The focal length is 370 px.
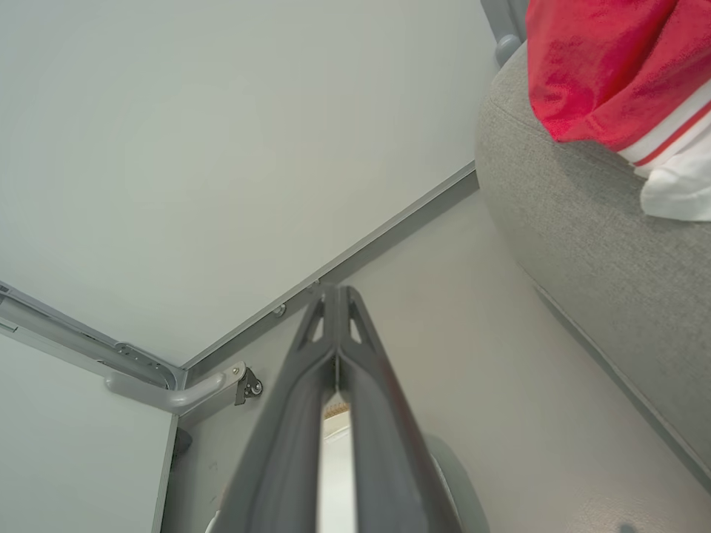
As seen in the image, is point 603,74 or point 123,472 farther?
point 123,472

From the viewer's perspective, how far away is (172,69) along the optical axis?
0.50m

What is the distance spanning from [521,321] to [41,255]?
83.8 centimetres

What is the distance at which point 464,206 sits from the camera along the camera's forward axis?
75.2cm

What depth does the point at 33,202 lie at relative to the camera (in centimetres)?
56.0

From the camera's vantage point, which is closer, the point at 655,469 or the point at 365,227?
the point at 655,469

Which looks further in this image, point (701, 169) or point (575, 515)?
point (575, 515)

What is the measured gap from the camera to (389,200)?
715 mm

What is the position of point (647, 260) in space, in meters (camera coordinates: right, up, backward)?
(0.162, 0.003, -0.211)

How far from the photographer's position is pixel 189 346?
2.785 ft

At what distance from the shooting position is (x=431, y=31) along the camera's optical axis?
0.55 meters

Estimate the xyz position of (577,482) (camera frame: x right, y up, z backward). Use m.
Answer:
(0.240, -0.234, -0.407)

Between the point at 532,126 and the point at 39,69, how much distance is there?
62.1cm

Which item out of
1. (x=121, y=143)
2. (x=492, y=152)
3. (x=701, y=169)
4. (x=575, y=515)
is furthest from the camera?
(x=121, y=143)

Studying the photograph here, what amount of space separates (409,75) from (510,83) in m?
0.29

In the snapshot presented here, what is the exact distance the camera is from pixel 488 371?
531 mm

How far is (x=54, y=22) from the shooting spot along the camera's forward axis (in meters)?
0.43

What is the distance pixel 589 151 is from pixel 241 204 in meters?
0.55

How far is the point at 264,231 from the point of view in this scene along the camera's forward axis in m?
0.70

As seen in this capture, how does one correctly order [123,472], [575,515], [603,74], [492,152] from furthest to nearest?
[123,472] > [575,515] > [492,152] > [603,74]

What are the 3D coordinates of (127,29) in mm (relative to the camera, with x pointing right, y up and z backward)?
(-309, 324, -456)

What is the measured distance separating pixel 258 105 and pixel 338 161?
165 millimetres

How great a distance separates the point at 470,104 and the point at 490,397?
0.47 meters
